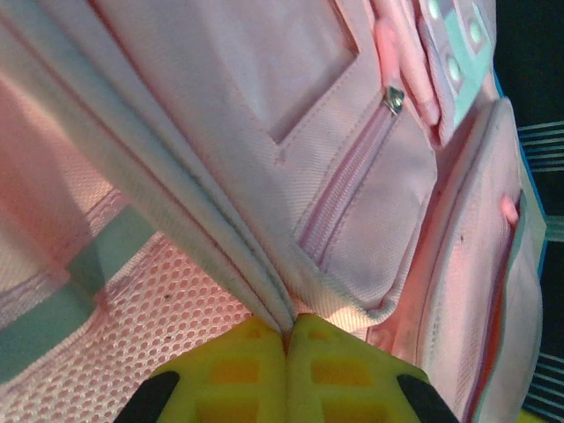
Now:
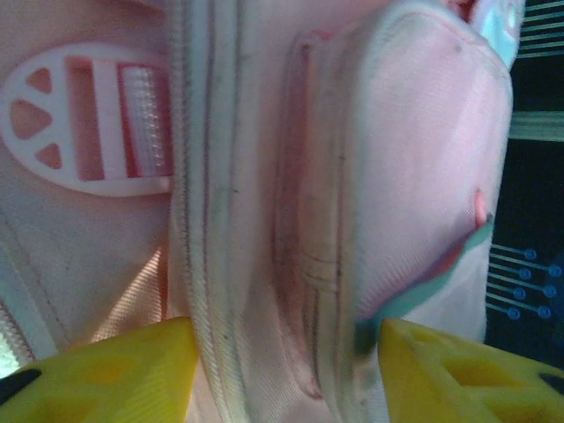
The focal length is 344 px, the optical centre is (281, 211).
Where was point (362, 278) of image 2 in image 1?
out of view
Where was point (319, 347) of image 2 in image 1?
out of view
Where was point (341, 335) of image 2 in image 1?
out of view
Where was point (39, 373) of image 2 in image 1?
on the gripper
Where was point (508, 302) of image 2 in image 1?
out of view
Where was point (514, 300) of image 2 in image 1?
out of view
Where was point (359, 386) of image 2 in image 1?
out of view
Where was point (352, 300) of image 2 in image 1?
out of view
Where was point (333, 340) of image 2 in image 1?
out of view
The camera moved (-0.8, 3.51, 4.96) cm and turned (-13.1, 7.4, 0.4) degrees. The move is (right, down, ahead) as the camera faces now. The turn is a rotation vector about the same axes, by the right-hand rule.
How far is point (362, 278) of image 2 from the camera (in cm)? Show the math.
In image 1: out of view, so can't triangulate
Depth by eye ≈ 9.1 cm
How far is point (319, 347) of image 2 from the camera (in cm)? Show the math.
In image 1: out of view, so can't triangulate
Depth by eye ≈ 9.4 cm
